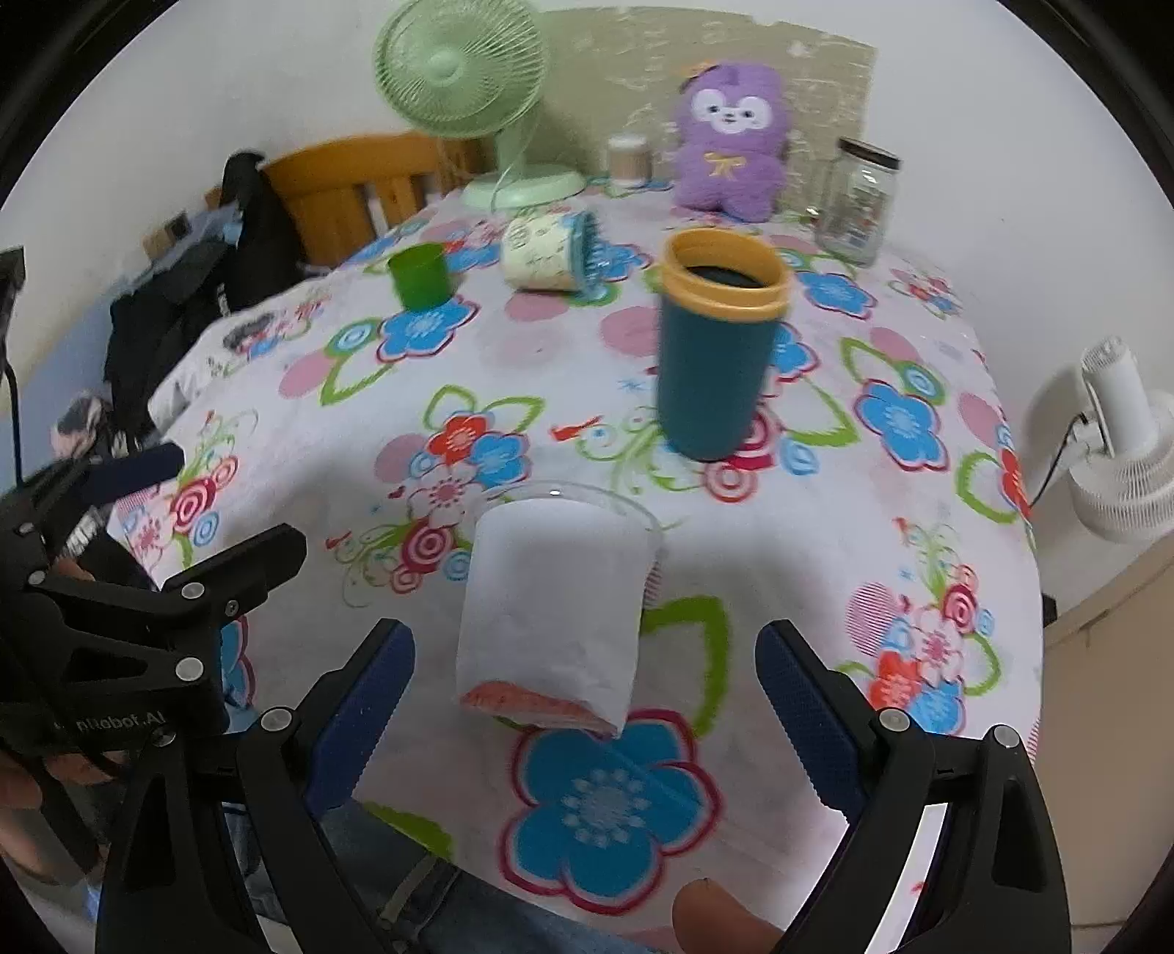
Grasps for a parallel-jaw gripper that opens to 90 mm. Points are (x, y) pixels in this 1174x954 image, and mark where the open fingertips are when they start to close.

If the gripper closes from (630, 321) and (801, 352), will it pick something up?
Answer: Yes

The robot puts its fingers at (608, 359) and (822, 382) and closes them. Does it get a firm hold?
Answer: No

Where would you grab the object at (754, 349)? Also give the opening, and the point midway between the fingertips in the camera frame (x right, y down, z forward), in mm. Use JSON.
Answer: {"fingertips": [[637, 296], [798, 329]], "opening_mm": 77, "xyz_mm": [62, -88, 190]}

